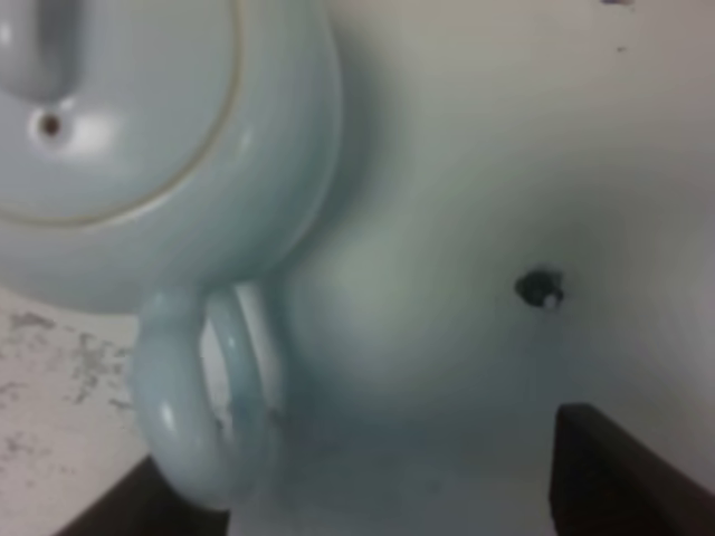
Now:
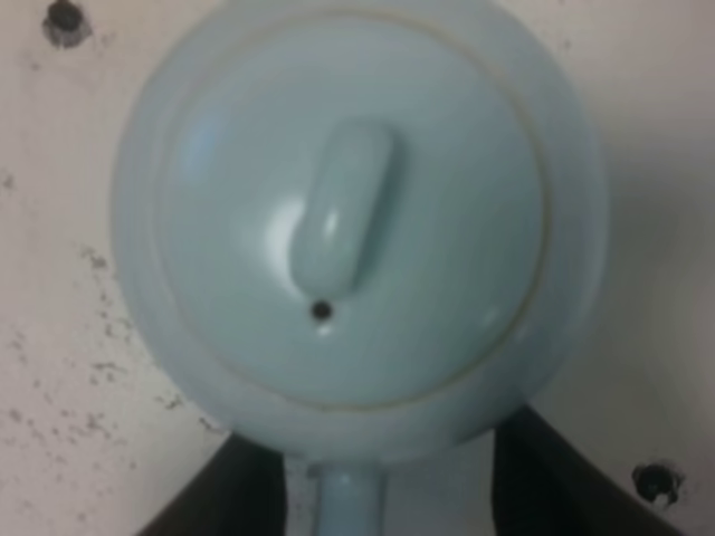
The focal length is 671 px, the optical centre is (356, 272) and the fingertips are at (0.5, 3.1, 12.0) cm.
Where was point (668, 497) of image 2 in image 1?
[555, 296]
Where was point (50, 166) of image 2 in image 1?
out of view
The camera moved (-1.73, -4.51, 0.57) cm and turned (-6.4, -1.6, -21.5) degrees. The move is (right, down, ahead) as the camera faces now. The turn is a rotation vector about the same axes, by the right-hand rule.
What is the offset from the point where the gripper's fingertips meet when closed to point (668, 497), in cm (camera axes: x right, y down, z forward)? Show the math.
Same point in image 1: (555, 296)
Lens distortion: small
Without the rotation = (555, 296) rotated by (6.4, 1.6, 21.5) degrees = (565, 298)
Parallax in y = 298 - 497 = -199 px
Pixels from centre = 298 - 272 = 26 px
Depth = (focal length * move down - pixels from centre * move ahead) / parallax = (671 * (-4.51) - 26 * 0.57) / (-199) = (-3026.21 - 14.82) / (-199) = -3041.03 / (-199) = 15.3 cm
Right of the camera = (x - centre x) * depth / focal length = (668 - 356) * 15.3 / 671 = 7.1 cm
Down from the camera = (y - centre y) * depth / focal length = (497 - 272) * 15.3 / 671 = 5.1 cm
Offset = (right, down, depth) - fingertips = (7.1, 5.1, 15.3) - (0.5, 3.1, 12.0) = (6.6, 2.0, 3.3) cm
Would closing now pinch that exact spot? no
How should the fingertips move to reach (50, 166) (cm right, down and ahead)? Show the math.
Same point in image 1: out of view, so can't triangulate
Depth: about 15.5 cm
Right of the camera = (x - centre x) * depth / focal length = (50 - 356) * 15.5 / 671 = -7.1 cm
Down from the camera = (y - centre y) * depth / focal length = (166 - 272) * 15.5 / 671 = -2.4 cm
Offset = (right, down, depth) - fingertips = (-7.1, -2.4, 15.5) - (0.5, 3.1, 12.0) = (-7.6, -5.5, 3.5) cm
Would closing now pinch that exact spot? no
